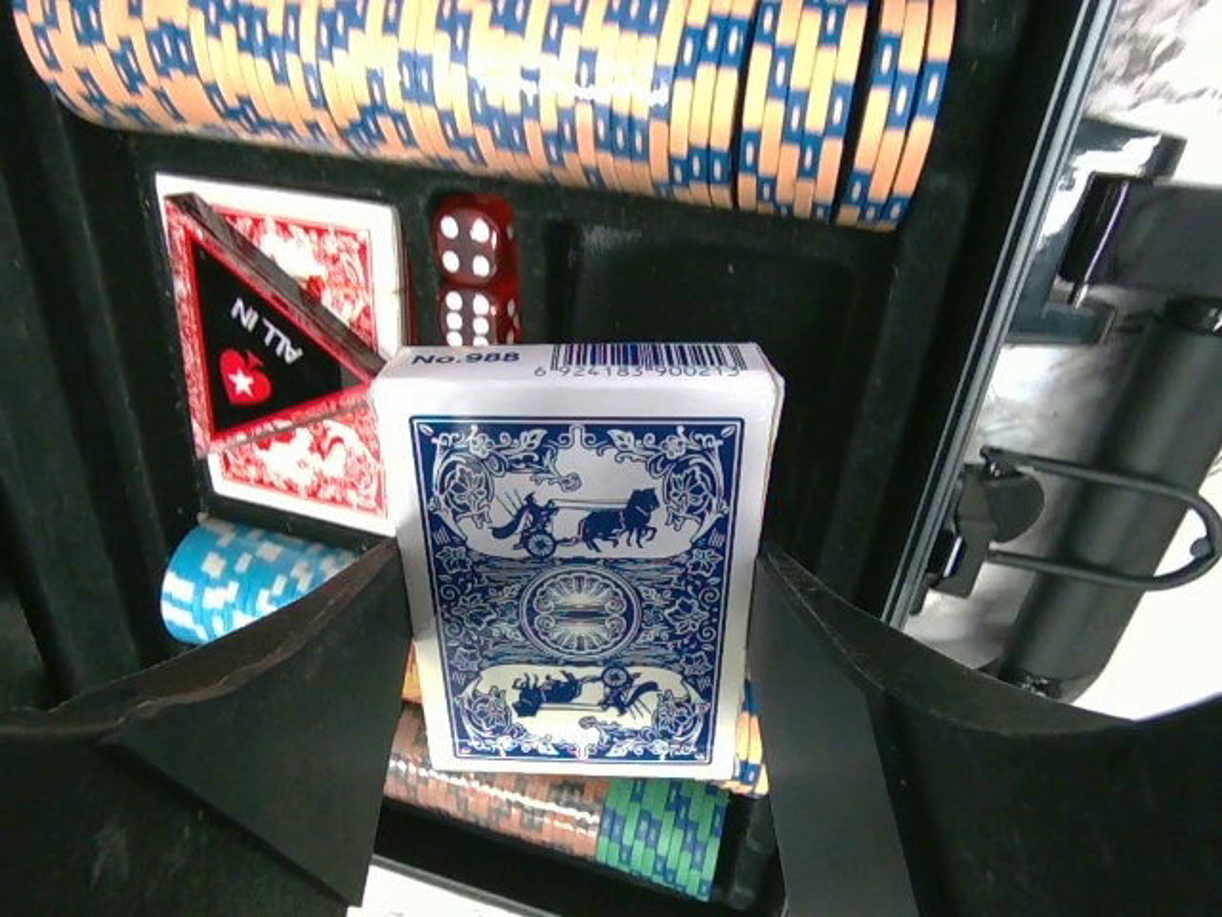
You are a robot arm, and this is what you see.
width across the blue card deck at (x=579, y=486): 6 cm
